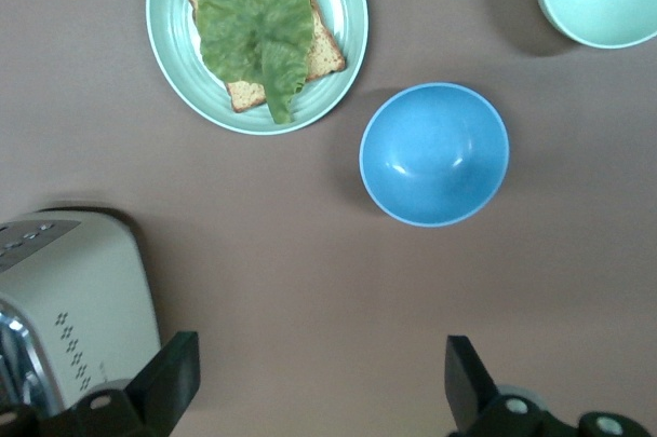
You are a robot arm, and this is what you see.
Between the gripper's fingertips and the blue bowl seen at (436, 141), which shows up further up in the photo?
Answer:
the blue bowl seen at (436, 141)
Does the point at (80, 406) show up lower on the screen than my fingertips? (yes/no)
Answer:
yes
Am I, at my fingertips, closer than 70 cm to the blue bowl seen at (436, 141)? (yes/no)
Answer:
yes
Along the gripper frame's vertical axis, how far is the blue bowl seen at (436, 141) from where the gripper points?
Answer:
up: 9.8 cm
